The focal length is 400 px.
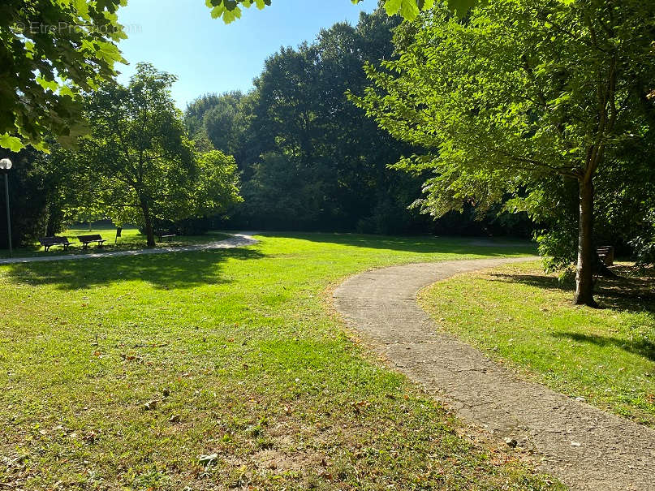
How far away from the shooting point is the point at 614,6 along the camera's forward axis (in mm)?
6711

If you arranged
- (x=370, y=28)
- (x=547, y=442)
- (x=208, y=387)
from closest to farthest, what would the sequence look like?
1. (x=547, y=442)
2. (x=208, y=387)
3. (x=370, y=28)

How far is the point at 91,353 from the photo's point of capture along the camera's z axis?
17.7ft

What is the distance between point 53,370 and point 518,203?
10.7m

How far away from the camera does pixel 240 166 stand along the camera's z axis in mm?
49188

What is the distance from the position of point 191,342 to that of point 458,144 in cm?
600

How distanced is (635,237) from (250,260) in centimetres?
1262

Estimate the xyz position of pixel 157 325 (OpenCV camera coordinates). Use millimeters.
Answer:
(-2908, 1371, 6758)

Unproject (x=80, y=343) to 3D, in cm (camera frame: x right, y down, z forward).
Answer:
(-360, 143, 577)

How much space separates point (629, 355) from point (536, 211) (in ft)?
20.0

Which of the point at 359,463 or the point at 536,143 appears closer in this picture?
the point at 359,463

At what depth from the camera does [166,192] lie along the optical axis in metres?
22.0

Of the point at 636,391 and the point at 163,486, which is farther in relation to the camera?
the point at 636,391

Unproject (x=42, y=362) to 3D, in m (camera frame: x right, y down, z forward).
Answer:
(-3.62, 1.48, 5.03)

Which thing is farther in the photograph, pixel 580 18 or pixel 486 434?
pixel 580 18

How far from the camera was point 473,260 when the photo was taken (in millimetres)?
17812

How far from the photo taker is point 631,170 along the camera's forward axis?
30.6 feet

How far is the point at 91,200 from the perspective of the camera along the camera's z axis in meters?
20.4

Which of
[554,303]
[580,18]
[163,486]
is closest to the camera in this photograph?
[163,486]

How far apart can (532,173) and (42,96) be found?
875 centimetres

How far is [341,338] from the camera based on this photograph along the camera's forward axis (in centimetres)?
628

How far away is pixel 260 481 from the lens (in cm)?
295

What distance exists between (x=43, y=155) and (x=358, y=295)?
20744 mm
